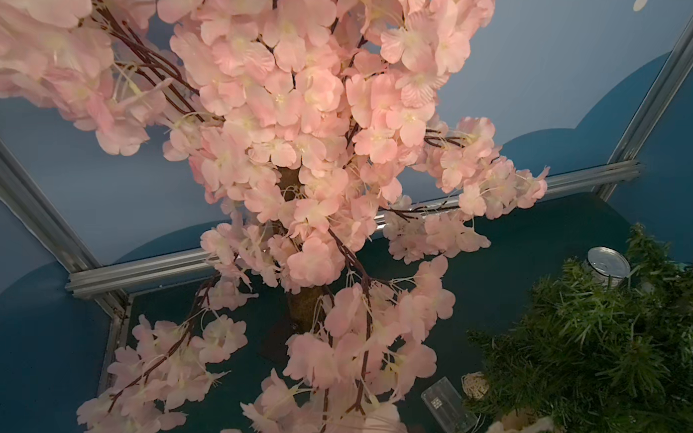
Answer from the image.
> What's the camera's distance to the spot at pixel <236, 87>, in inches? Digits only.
10
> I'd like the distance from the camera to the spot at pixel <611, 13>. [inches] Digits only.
23
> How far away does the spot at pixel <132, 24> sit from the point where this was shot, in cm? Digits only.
25
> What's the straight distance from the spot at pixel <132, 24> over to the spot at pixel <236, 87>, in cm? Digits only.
8
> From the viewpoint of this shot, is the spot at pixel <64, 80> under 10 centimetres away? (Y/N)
N
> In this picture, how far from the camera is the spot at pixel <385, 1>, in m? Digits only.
0.25
